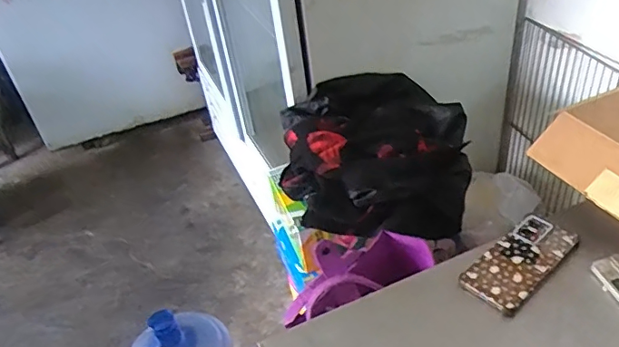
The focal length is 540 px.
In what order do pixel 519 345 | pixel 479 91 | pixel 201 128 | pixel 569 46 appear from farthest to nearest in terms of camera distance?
pixel 201 128 → pixel 479 91 → pixel 569 46 → pixel 519 345

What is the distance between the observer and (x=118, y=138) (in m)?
2.40

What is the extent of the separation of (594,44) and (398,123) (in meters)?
0.43

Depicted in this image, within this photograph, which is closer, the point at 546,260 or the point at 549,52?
the point at 546,260

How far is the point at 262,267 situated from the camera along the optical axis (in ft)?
6.34

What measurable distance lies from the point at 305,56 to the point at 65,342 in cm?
123.3

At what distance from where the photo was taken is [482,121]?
134.2 centimetres

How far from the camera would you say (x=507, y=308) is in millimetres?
644

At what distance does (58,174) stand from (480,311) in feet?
6.44

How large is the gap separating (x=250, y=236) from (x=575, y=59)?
48.34 inches

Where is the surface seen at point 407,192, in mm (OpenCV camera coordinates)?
(173, 34, 944)

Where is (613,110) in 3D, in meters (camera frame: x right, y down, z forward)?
(0.460, -0.095, 0.798)

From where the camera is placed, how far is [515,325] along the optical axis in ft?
2.09

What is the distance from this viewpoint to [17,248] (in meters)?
1.96

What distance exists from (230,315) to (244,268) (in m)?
0.25

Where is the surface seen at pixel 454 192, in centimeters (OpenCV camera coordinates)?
(28.2, 3.7, 103.4)

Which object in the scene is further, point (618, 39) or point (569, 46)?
point (569, 46)

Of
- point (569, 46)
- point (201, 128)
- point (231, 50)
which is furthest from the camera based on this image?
point (201, 128)

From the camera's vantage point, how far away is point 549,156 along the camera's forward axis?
78.3 cm

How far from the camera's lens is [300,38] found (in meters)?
1.05

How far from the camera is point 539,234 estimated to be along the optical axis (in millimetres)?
719

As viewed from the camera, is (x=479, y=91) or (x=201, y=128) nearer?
(x=479, y=91)

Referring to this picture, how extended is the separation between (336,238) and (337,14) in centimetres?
42.9
